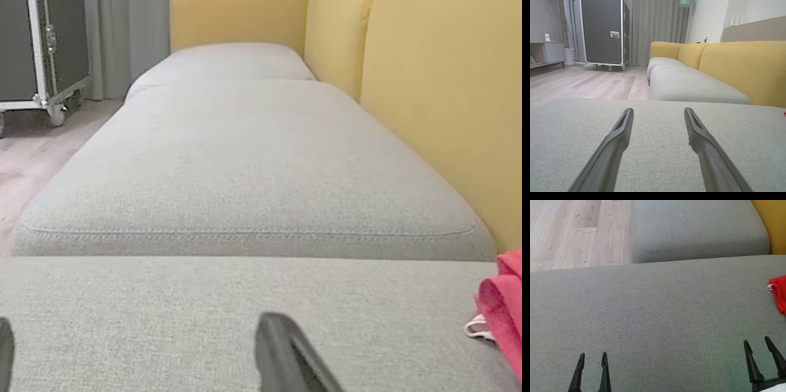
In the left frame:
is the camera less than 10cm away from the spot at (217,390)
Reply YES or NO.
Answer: NO
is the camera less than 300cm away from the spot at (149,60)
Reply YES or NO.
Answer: NO
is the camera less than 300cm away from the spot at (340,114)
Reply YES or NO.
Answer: YES
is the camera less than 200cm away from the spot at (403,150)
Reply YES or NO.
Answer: YES
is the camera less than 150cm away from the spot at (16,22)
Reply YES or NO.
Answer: NO
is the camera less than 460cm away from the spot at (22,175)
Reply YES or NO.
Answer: YES
